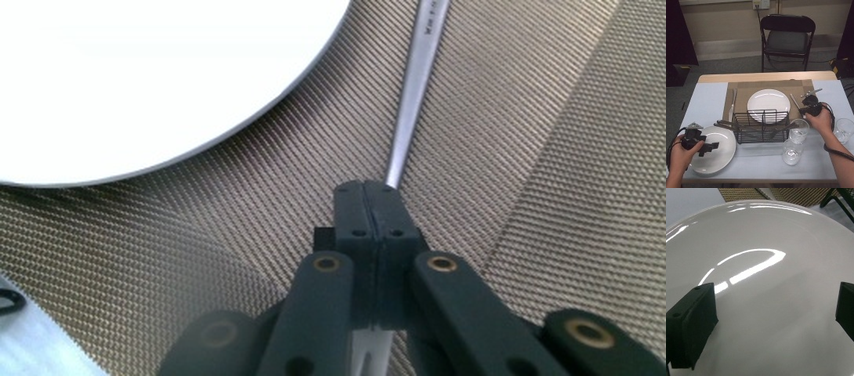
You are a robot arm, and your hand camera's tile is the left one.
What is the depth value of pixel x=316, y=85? 13.7 centimeters
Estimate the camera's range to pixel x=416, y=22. 14.1 centimeters
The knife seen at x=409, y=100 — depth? 13.0 centimeters
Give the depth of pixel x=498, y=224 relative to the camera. 11.7 centimeters
